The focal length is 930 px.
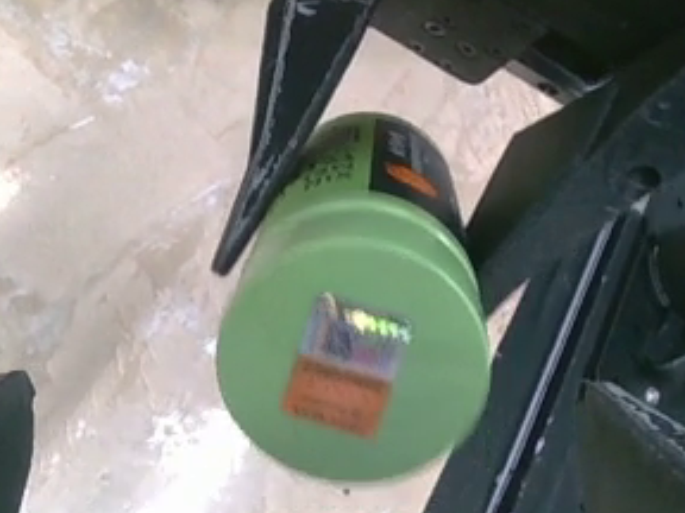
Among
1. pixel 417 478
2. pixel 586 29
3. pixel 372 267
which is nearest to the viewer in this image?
pixel 372 267

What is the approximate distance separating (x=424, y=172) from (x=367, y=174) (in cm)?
2.3

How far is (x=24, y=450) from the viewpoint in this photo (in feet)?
0.474

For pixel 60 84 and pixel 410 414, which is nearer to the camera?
pixel 410 414

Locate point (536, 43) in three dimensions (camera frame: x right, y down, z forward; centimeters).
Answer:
(4.8, -5.3, 22.9)

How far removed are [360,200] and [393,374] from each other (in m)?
0.034

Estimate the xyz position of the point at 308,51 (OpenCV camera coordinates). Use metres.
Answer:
(-0.007, -0.043, 0.194)

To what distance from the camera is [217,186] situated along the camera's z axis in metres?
0.423

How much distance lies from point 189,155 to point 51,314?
0.099 meters

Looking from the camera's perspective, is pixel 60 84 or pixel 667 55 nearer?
pixel 667 55

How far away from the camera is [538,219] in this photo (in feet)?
0.674

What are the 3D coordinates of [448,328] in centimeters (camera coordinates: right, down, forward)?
(1.9, 1.3, 16.6)

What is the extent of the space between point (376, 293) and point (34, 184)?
25.5cm

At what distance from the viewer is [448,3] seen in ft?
0.730

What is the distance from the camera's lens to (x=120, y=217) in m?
0.394

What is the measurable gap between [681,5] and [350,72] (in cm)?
31.7

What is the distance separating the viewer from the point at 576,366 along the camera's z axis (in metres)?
0.494

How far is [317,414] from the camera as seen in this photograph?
171 mm

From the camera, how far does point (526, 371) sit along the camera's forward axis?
0.482 metres

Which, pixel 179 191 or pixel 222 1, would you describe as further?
pixel 222 1

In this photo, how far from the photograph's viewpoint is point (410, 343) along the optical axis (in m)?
0.167

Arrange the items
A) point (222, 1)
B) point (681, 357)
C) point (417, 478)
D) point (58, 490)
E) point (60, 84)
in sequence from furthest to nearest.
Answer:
point (681, 357), point (222, 1), point (417, 478), point (60, 84), point (58, 490)

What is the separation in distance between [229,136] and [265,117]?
21.3 cm
